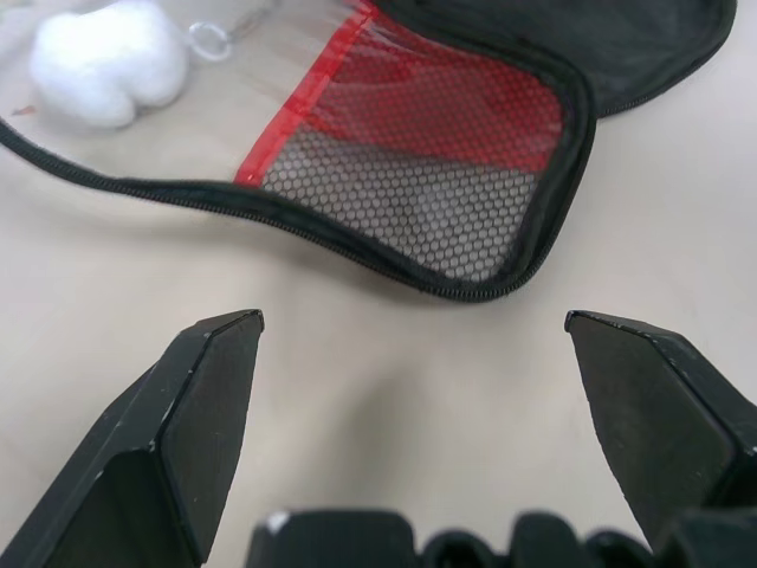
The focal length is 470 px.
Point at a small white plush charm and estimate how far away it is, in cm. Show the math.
Location: (107, 64)
Opposite edges: (36, 83), (186, 47)
Apparent size = sqrt((186 - 36)^2 + (83 - 47)^2) = 154 px
True size ≈ 5.9 cm
Distance = focal length * true size / apparent size = 470 * 5.9 / 154 = 18.0 cm
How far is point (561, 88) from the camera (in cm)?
18.2
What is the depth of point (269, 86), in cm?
20.2
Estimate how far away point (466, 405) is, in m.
0.135
